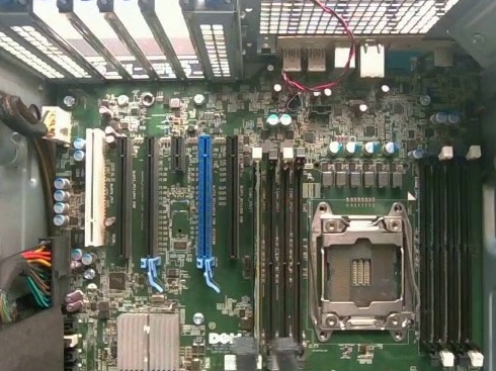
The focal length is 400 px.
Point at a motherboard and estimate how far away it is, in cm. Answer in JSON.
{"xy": [248, 217], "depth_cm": 30.3}
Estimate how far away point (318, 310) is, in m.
0.30
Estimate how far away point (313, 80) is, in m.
0.30
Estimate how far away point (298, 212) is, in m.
0.30
